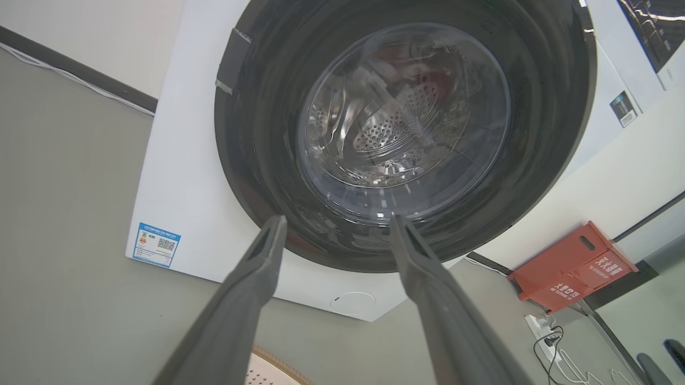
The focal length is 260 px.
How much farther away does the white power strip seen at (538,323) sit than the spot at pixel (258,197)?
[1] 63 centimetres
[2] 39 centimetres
[1] 63 centimetres
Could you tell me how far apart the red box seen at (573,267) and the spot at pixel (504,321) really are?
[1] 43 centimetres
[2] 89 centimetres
[1] 43 centimetres
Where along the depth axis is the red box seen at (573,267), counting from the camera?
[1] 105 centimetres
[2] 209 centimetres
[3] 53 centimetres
[1] 105 centimetres
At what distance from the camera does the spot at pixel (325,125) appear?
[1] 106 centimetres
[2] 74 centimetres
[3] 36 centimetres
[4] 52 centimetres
[3] 36 centimetres
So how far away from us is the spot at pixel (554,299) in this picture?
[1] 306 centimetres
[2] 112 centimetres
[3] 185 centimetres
[2] 112 centimetres
